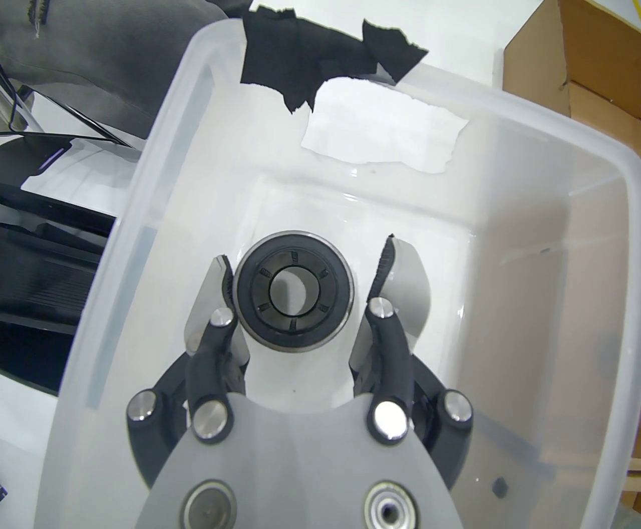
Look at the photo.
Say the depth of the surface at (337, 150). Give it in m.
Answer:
0.189 m.
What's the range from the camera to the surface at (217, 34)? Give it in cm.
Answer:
8.5 cm.
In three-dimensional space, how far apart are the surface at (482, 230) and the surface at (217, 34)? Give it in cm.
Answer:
19.7 cm.
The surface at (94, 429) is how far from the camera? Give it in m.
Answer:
0.070 m.
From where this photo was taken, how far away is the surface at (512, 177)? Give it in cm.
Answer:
12.0 cm.
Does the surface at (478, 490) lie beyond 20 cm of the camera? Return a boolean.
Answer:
False
